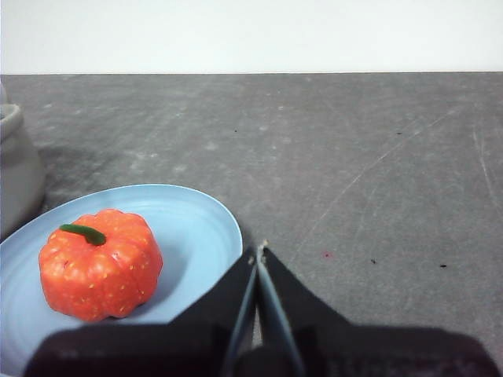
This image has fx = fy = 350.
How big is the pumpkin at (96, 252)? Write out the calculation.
Physical size ~ 7.7 cm
Opposite edges: (87, 215), (113, 317)
Apparent size = sqrt((113 - 87)**2 + (317 - 215)**2) = 105 px
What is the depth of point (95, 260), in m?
0.224
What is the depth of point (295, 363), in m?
0.071
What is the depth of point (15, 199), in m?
0.300
